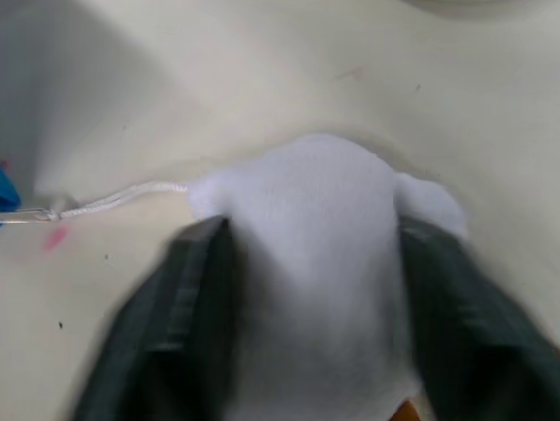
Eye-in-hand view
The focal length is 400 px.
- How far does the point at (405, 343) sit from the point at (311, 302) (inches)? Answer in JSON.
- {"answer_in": 0.8}
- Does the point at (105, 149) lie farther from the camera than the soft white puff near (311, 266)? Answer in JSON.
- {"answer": true}
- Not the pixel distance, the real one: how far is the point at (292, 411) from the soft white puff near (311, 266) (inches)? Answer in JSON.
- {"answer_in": 1.1}
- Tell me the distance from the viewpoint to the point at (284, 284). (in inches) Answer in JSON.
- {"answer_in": 3.2}
